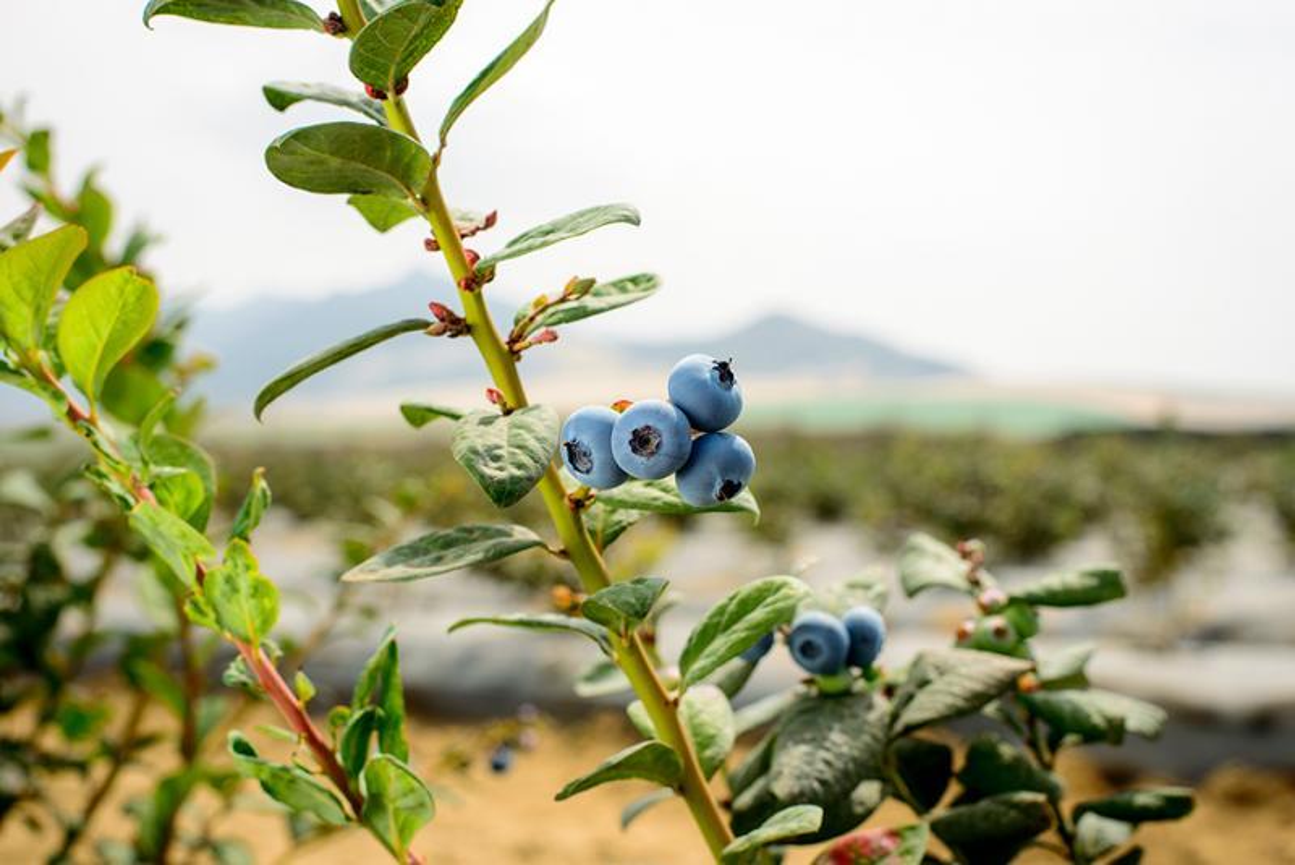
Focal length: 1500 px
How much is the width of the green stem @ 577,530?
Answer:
0.005 m
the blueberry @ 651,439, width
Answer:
0.015 m
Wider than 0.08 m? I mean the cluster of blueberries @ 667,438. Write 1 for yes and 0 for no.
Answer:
0
